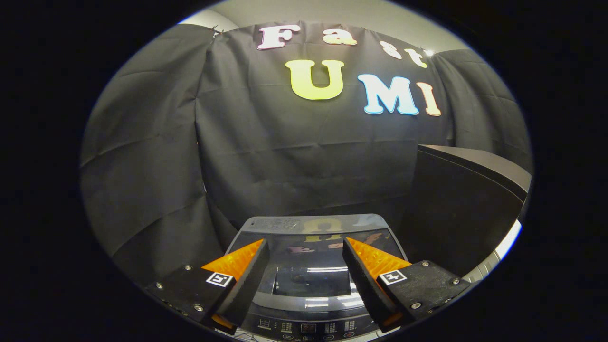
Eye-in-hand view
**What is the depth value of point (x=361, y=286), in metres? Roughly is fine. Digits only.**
0.07

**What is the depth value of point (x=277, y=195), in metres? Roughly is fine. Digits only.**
0.60

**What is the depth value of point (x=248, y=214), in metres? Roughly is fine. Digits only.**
0.58

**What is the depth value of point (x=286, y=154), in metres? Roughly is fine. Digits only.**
0.58

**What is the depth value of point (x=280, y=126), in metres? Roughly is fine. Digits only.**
0.56

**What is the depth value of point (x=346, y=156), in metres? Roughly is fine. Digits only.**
0.61

